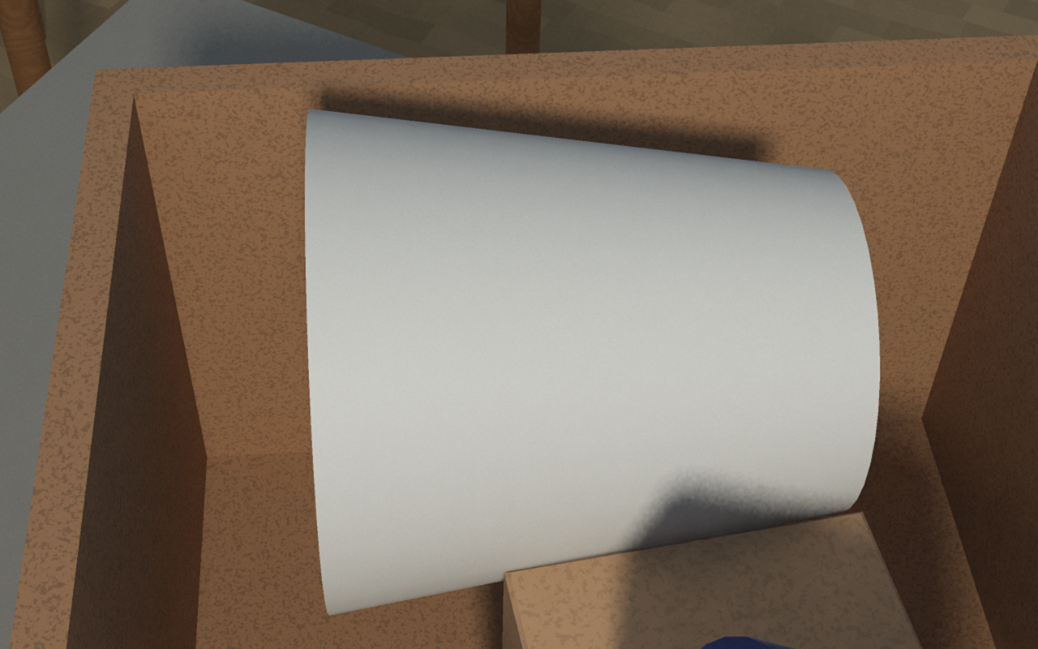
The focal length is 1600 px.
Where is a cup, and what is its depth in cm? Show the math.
Pixel: (570, 350)
Opposite edges: (308, 362), (878, 339)
Apparent size = sqrt((878 - 308)**2 + (362 - 339)**2) = 570 px
Real size ~ 9.2 cm
Distance = focal length * real size / apparent size = 1600 * 9.2 / 570 = 25.8 cm
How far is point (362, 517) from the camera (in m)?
0.249
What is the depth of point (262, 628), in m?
0.371
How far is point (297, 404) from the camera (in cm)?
39.2
